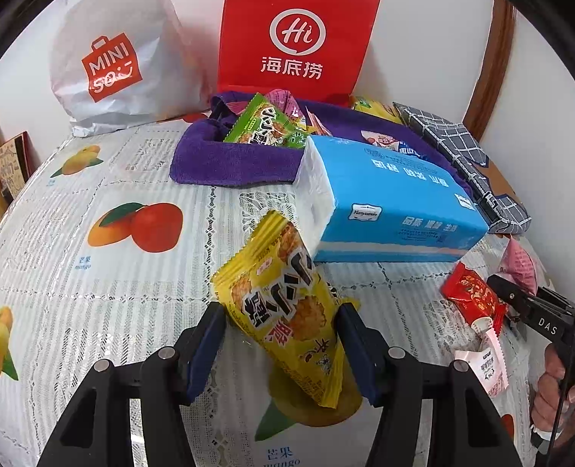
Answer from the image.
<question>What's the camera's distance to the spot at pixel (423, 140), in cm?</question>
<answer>35.6 cm</answer>
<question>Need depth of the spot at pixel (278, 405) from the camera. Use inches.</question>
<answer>3.5 in</answer>
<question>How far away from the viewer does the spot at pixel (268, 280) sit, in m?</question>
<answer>0.095 m</answer>
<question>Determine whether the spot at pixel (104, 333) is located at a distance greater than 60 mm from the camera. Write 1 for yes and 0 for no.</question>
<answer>1</answer>
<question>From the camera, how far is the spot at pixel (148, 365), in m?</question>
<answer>0.059 m</answer>
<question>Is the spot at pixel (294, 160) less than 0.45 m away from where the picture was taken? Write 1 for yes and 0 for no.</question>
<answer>1</answer>
